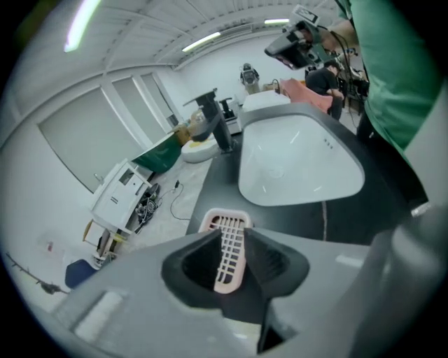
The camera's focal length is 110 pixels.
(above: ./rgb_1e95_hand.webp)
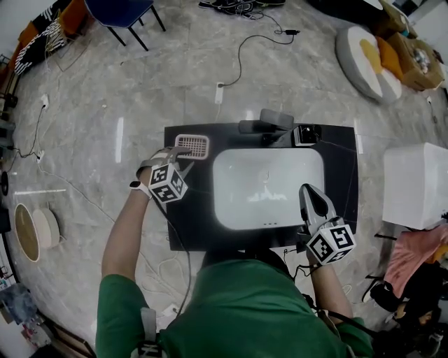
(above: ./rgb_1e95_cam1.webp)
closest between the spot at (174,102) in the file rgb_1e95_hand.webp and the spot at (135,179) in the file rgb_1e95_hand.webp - the spot at (135,179) in the file rgb_1e95_hand.webp
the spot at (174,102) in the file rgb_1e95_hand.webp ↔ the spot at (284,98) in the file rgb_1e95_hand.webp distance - 3.5m
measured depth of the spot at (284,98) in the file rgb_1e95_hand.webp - 1.3m
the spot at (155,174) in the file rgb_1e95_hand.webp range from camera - 2.3m
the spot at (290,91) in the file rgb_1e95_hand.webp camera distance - 1.1m
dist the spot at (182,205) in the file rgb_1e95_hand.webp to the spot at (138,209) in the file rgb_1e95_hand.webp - 0.8m
